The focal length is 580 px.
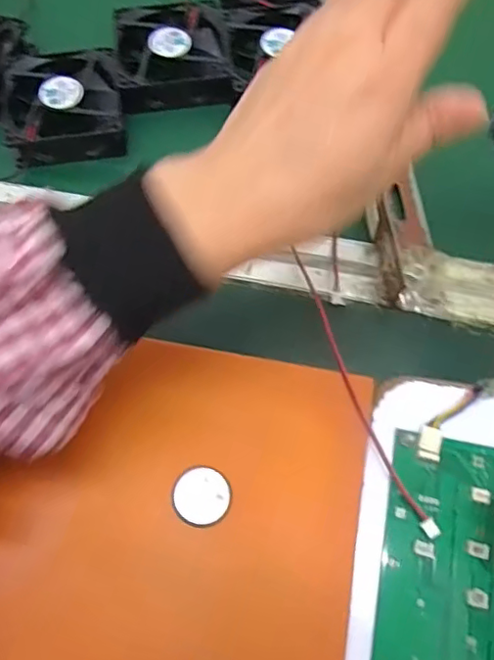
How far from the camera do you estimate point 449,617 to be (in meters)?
0.28

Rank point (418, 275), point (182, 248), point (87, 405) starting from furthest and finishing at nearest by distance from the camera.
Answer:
point (418, 275) > point (87, 405) > point (182, 248)

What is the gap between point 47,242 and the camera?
0.22 m

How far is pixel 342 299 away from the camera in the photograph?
1.184ft

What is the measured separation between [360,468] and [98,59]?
1.096ft

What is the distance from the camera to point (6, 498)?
0.933 feet

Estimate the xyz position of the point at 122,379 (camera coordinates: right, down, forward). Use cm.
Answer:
(-6.7, 2.7, 31.0)

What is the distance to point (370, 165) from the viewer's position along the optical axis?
0.772 feet

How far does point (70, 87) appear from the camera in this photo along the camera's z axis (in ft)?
1.32

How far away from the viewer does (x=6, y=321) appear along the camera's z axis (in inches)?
8.41

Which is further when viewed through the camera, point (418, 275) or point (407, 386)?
point (418, 275)

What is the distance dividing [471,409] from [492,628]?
0.11m

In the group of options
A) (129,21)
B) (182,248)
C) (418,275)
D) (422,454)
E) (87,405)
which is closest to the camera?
(182,248)

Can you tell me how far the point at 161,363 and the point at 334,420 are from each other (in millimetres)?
99

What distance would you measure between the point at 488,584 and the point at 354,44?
25.2cm

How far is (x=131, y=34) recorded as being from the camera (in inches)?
16.68

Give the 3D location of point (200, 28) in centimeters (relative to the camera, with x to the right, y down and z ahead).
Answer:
(-3.5, -22.5, 43.4)

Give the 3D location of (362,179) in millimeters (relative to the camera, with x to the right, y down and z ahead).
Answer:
(47, -61, 238)

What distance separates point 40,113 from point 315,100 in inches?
9.84

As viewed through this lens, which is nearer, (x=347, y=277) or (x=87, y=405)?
(x=87, y=405)

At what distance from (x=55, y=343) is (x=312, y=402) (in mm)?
153

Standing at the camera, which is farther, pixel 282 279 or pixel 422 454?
pixel 282 279

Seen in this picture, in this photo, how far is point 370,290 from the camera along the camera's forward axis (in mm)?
367
